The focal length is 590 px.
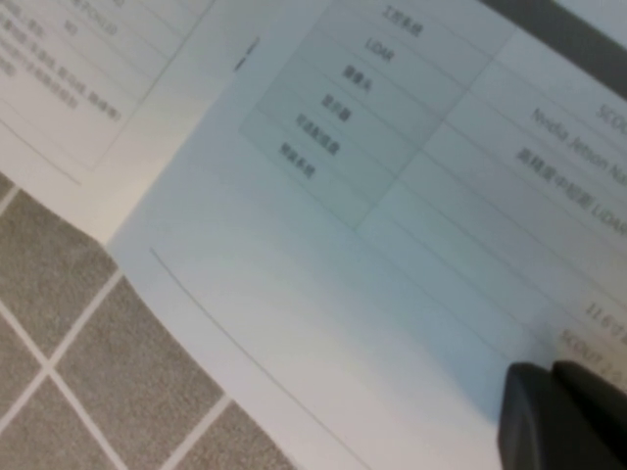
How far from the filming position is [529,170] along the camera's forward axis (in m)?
0.12

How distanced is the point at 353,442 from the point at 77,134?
0.11m

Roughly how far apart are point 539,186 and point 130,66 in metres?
0.11

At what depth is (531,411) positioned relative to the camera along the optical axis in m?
0.10

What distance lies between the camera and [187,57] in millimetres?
157

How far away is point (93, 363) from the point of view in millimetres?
167

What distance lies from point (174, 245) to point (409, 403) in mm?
71

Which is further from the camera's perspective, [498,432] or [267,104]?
[267,104]

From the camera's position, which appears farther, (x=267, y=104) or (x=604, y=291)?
(x=267, y=104)

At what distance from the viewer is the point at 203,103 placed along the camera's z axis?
15.3cm

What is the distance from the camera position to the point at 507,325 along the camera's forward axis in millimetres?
123

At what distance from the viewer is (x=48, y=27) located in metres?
0.17

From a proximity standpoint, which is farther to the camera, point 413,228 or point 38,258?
point 38,258

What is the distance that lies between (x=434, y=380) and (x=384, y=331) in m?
0.01

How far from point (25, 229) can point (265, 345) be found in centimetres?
8.7

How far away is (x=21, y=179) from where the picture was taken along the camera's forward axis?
0.569 ft

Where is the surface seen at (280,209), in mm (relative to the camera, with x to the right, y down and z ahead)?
(-8, -9, 143)

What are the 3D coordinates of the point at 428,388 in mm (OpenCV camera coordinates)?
(25, 30, 128)

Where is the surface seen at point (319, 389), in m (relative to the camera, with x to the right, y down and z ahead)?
(0.002, 0.033, 0.138)

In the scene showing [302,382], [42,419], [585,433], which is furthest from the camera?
[42,419]

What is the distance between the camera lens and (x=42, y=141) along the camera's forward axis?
6.62 inches

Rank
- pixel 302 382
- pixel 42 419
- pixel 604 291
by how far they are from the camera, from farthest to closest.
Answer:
pixel 42 419, pixel 302 382, pixel 604 291

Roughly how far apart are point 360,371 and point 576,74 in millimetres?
77
